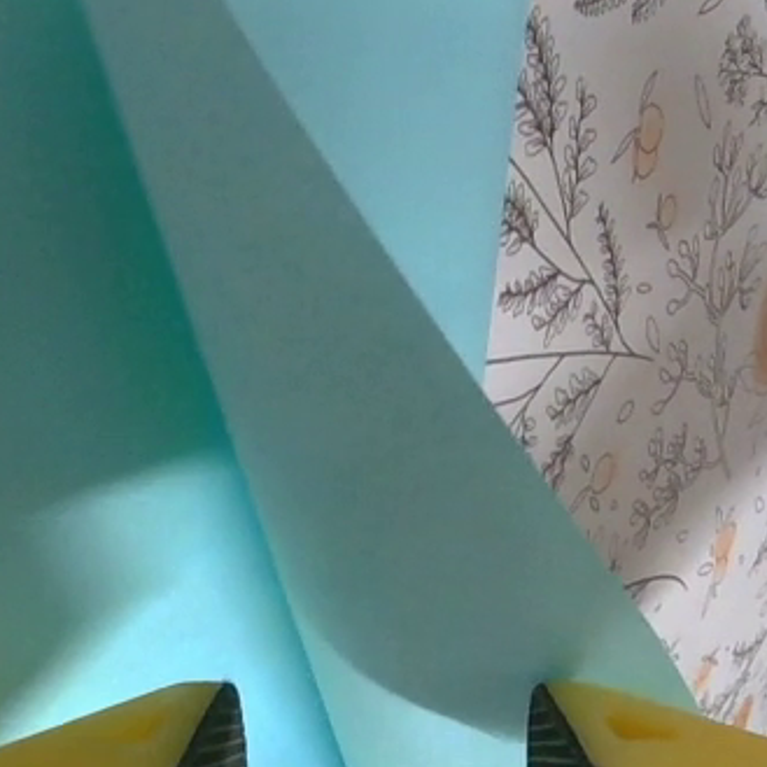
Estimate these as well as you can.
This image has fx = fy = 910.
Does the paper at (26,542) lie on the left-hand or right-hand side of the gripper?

left

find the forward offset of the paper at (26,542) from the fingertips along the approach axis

0.8 cm

